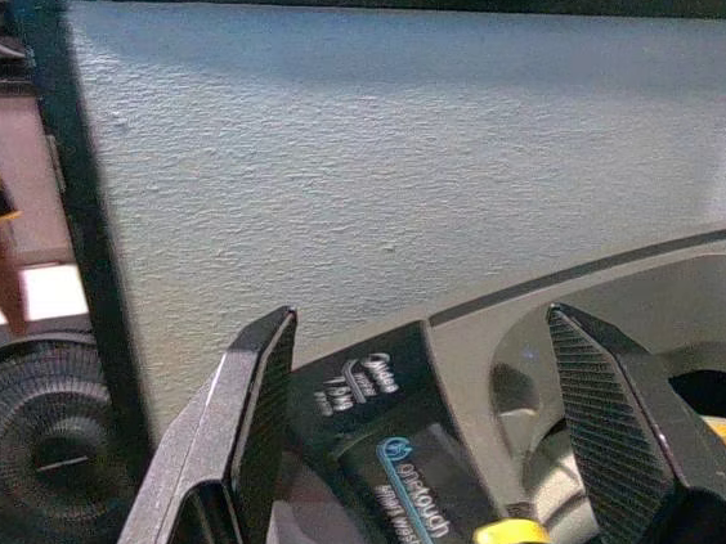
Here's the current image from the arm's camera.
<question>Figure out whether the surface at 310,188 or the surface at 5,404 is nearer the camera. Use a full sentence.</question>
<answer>In the depth comparison of the surface at 5,404 and the surface at 310,188, the closer one is the surface at 310,188.</answer>
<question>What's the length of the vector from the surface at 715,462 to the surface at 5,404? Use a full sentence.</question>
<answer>Taking depth into account, the surface at 715,462 and the surface at 5,404 are 816 mm apart.</answer>
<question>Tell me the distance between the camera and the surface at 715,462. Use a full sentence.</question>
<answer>The estimated depth of the surface at 715,462 from the camera is 71 mm.</answer>
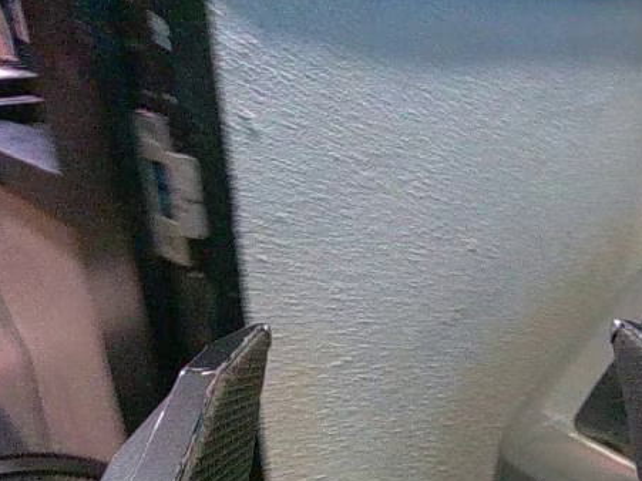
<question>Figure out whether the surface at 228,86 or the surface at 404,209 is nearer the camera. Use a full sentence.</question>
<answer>In the depth comparison of the surface at 404,209 and the surface at 228,86, the closer one is the surface at 228,86.</answer>
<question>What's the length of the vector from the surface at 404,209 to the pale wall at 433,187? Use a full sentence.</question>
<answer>Taking depth into account, the surface at 404,209 and the pale wall at 433,187 are 32 mm apart.</answer>
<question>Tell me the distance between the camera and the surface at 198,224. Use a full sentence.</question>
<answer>The estimated depth of the surface at 198,224 from the camera is 300 mm.</answer>
